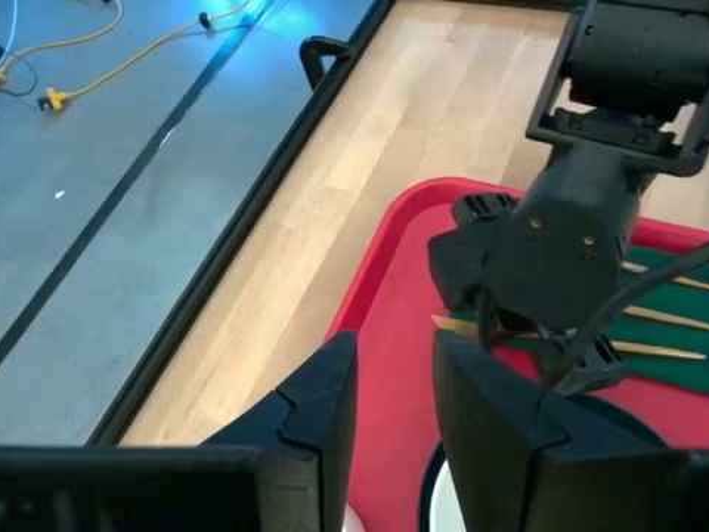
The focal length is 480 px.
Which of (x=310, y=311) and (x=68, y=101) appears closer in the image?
(x=310, y=311)

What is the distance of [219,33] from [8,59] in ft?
4.072

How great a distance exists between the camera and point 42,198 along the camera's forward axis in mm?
1970

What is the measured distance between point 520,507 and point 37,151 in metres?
2.574

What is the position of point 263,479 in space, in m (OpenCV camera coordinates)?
(-0.007, 0.016, 0.035)

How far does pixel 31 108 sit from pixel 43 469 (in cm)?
284.0

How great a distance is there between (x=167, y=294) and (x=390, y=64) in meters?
1.227

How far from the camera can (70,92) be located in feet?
7.510

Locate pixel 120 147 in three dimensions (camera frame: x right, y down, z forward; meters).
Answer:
(-0.992, -0.504, 2.016)

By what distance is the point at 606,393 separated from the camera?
0.395 metres

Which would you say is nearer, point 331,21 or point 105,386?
point 105,386

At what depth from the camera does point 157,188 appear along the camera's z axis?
1.852 meters

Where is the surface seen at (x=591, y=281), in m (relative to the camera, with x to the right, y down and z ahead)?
(0.113, 0.007, 0.227)

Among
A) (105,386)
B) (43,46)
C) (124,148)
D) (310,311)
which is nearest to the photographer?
(310,311)

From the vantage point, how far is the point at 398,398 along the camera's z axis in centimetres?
42.8

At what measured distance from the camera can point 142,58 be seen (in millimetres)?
2303

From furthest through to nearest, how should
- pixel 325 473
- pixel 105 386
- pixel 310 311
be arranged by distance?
pixel 105 386 > pixel 310 311 > pixel 325 473

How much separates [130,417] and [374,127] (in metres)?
0.424

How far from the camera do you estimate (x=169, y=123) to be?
202.7cm

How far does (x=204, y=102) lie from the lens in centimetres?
204.3

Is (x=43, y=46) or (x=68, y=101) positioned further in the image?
(x=43, y=46)

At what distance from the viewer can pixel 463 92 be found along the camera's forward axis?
590mm

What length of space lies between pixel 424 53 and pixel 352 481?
0.531 meters
